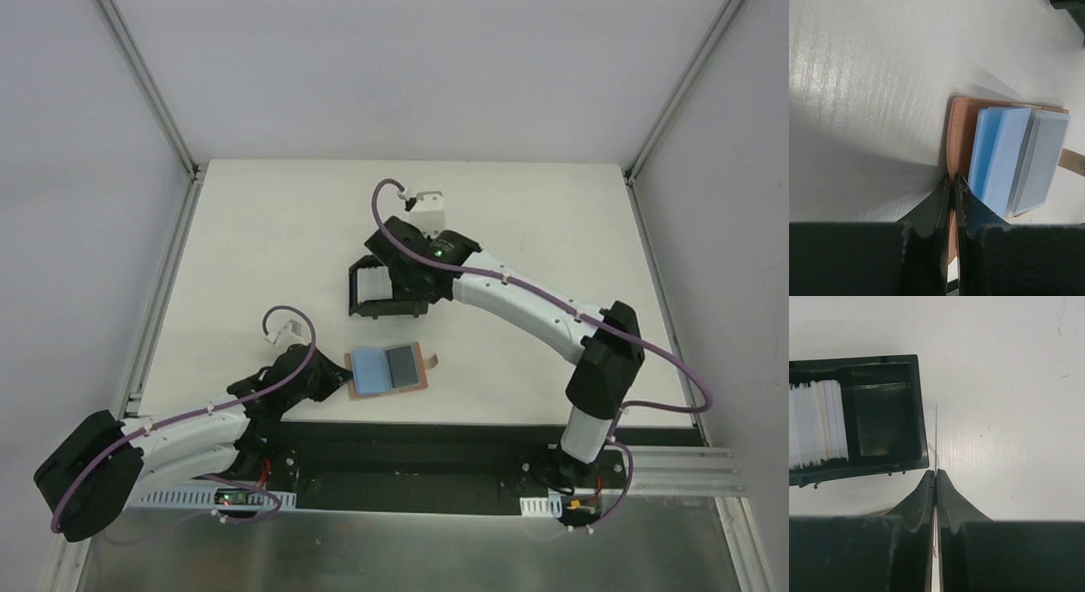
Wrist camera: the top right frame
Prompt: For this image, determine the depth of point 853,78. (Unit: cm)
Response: 10 centimeters

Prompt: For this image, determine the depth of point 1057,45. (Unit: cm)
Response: 19 centimeters

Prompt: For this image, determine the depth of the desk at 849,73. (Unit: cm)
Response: 10 centimeters

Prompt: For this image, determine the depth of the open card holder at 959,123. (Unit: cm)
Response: 14 centimeters

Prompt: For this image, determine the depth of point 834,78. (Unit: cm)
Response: 9 centimeters

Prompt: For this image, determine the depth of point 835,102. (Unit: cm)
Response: 10 centimeters

